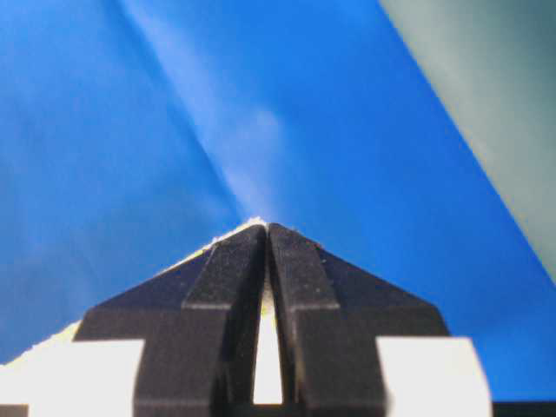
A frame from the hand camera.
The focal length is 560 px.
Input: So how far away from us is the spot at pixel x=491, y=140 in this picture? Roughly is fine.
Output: 11 inches.
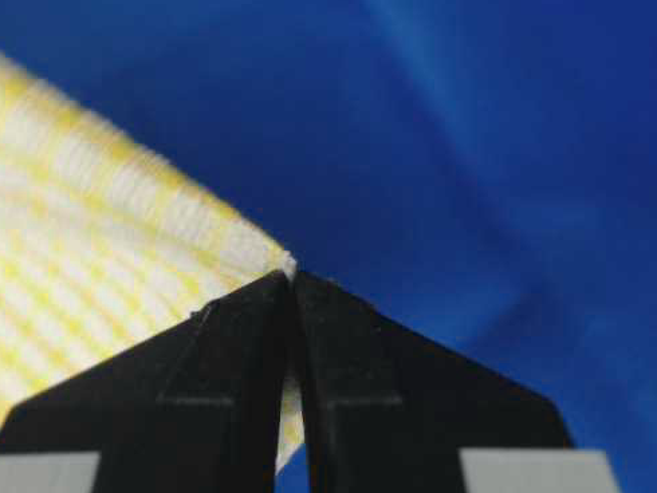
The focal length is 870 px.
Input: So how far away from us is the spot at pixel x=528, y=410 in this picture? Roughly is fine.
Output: 3 inches.
